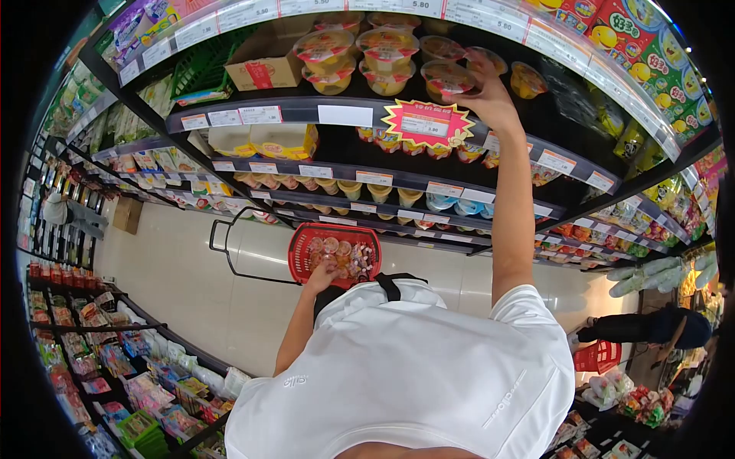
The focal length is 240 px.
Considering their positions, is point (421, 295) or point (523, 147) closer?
point (523, 147)

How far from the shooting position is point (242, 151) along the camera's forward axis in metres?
0.55

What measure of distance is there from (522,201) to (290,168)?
1.841 feet

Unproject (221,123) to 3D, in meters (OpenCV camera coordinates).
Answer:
(-0.324, -0.224, 0.379)

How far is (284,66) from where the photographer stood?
1.018ft

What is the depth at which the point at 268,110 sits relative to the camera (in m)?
0.36

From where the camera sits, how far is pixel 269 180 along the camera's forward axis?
773 millimetres

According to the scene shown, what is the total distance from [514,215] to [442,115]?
0.20m

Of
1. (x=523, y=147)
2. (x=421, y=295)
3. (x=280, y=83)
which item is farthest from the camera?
(x=421, y=295)

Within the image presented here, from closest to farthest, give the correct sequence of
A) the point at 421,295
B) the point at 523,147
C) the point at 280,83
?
the point at 523,147 → the point at 280,83 → the point at 421,295

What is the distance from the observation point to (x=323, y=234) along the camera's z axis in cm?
123.8

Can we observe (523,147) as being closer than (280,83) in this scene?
Yes

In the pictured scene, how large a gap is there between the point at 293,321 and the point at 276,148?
425 mm

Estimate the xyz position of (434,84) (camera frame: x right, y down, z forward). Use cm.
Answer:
(8.9, -21.9, 29.5)

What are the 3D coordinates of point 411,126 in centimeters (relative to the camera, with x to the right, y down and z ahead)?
(6.0, -17.5, 36.6)

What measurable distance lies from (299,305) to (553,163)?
0.66 meters

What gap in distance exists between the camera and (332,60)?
0.919 feet

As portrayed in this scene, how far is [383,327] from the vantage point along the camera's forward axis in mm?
346

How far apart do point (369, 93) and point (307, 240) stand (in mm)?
1023

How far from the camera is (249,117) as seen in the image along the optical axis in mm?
368

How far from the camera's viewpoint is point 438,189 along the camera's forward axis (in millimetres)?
596

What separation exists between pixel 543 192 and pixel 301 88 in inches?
26.90
